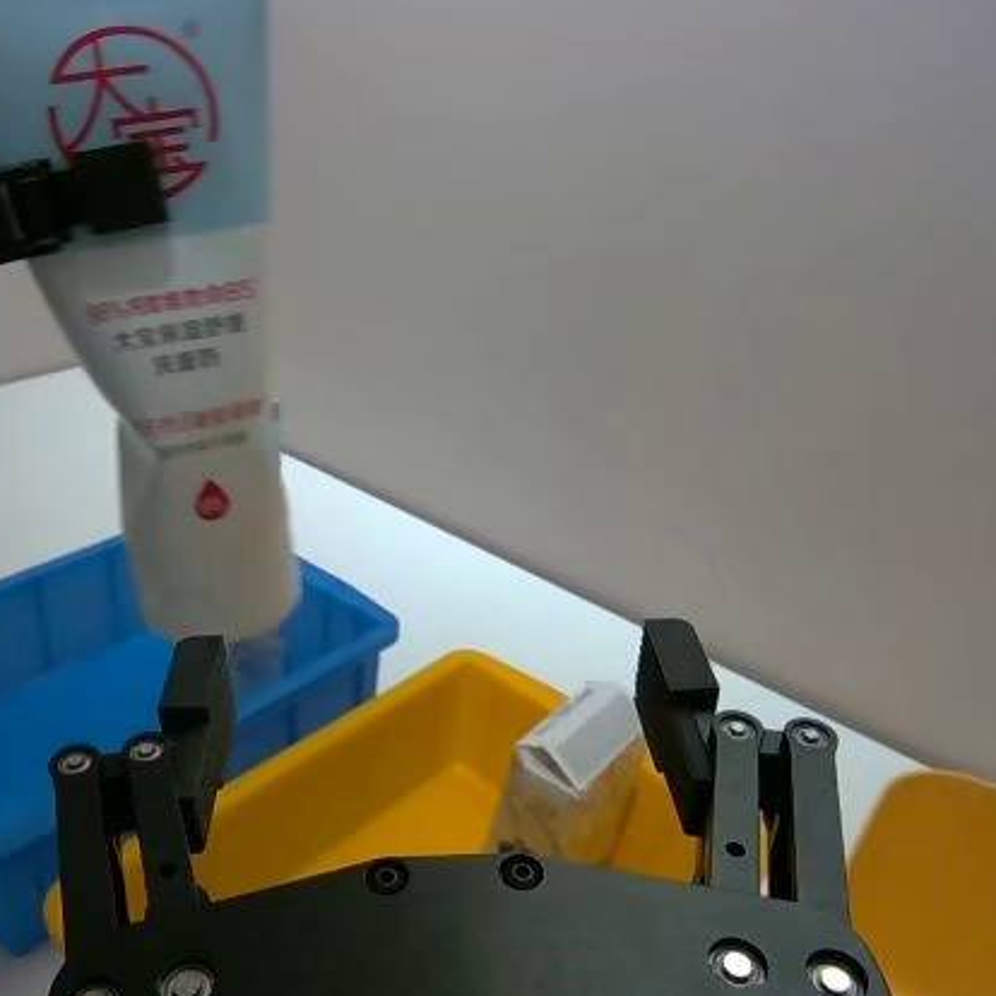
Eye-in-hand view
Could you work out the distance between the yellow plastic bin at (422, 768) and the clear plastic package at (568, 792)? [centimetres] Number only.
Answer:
14.4
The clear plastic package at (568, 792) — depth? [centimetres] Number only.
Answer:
35.9
